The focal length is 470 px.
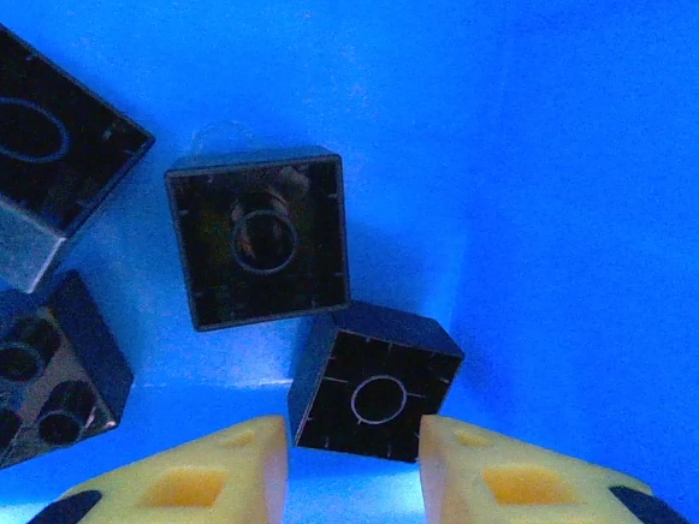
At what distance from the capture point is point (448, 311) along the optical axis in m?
0.133

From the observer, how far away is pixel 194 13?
0.315 feet

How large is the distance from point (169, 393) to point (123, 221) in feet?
0.155

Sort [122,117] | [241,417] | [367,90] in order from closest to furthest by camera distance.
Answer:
[122,117], [367,90], [241,417]

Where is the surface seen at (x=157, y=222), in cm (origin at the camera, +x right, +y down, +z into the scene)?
(-4.4, -0.9, 10.8)

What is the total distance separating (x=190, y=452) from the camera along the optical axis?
0.240 ft

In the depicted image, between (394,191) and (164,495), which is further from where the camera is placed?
(394,191)

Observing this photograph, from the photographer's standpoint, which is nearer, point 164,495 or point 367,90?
point 164,495

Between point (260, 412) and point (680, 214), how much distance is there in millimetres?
107

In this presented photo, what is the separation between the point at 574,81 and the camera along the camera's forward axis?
9.1 cm

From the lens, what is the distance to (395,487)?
0.478 feet

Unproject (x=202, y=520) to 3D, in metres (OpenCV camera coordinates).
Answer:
(-0.018, 0.032, 0.057)

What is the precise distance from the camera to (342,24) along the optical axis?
10.3 cm

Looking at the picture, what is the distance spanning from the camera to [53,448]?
0.097 meters

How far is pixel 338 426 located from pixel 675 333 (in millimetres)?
74

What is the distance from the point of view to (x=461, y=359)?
0.111m

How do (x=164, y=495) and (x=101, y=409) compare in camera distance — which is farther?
(x=101, y=409)

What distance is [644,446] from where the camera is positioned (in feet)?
0.240

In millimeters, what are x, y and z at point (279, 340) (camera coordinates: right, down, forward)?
(-18, 21, 125)

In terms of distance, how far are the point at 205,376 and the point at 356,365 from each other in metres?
0.043

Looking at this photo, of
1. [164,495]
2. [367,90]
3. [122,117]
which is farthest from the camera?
[367,90]

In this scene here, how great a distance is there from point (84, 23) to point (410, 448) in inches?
4.66

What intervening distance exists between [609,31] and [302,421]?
0.101 metres
